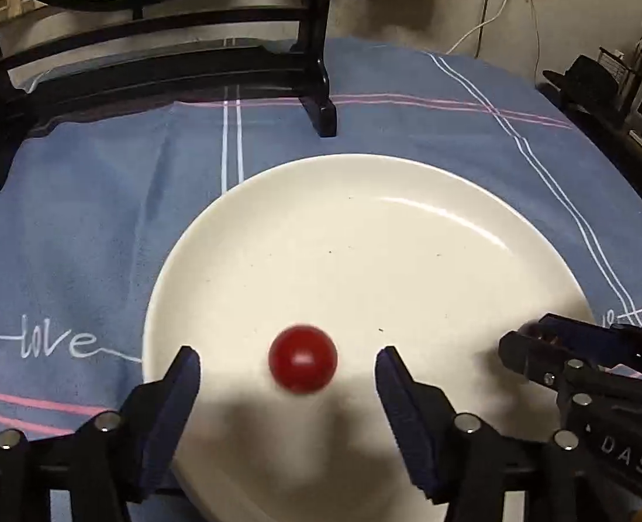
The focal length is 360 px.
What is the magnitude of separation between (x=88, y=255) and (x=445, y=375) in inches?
8.88

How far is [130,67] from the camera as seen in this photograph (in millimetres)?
279

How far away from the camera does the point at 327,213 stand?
0.23 meters

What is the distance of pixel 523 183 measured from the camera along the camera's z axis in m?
0.30

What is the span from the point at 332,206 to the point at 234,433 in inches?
5.92

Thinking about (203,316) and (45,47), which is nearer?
(203,316)

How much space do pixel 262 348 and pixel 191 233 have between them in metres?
0.07

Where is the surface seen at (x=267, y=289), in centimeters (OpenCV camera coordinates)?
(-2.9, 1.6, 19.7)

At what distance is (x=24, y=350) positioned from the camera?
0.15 m

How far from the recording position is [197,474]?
0.376 feet

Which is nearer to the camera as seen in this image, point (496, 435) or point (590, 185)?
point (496, 435)

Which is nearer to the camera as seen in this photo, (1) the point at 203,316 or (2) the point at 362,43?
(1) the point at 203,316

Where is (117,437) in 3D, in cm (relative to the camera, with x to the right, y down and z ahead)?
(-4.6, 4.1, 6.6)

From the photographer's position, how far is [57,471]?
0.180 ft

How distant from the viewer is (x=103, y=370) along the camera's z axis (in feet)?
0.48

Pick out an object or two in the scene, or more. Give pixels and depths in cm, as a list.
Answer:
- black wooden stand (146,64): 28.3 cm
- small red tomato (302,358): 14.8 cm
- white plate (403,216): 24.0 cm

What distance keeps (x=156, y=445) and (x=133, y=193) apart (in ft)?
0.70

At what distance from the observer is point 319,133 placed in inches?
12.68
